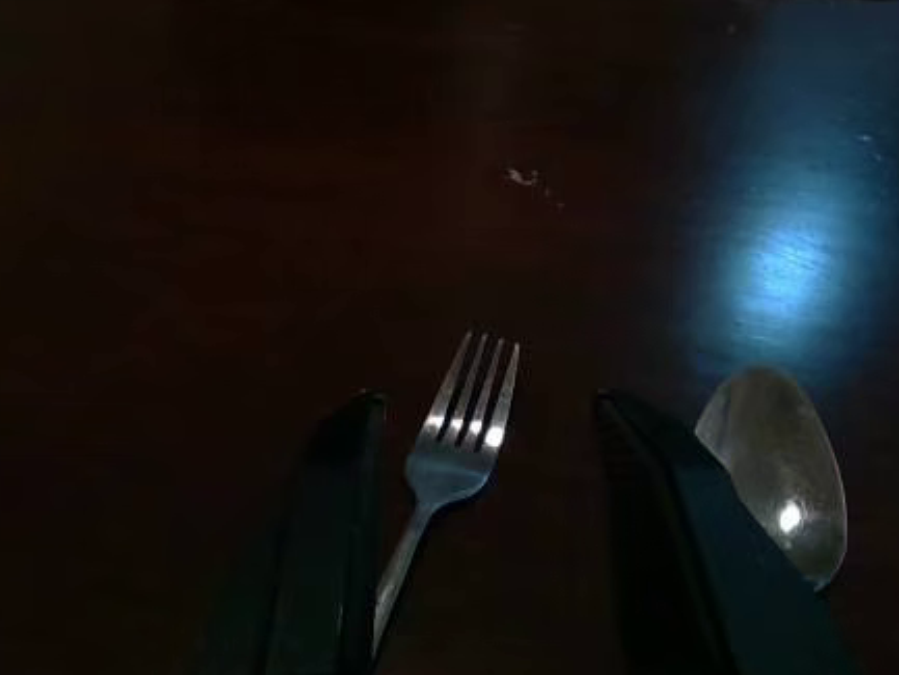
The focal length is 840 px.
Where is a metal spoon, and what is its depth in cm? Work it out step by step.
Position in the image: (760, 424)
Opposite edges: (727, 379), (843, 551)
Size in pixels = √((843 - 727)² + (551 - 379)²) = 207 px
Actual size ≈ 5.6 cm
Depth = focal length × actual size / size in pixels = 840 × 5.6 / 207 = 22.7 cm
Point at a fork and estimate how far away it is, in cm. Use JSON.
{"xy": [451, 460], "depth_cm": 25.1}
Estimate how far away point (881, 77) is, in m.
0.453
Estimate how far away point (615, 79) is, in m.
0.463
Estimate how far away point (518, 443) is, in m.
0.258
